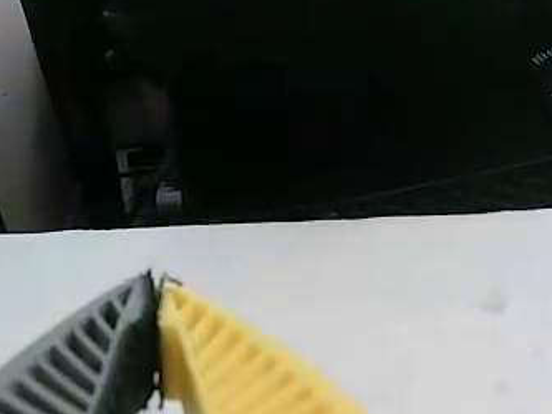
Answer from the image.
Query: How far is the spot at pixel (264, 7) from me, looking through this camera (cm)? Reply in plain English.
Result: 67.6 cm from the camera.
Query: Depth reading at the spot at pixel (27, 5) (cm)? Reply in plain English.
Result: About 142.8 cm from the camera.
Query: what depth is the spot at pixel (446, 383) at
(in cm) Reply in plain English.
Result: Approximately 39.0 cm.
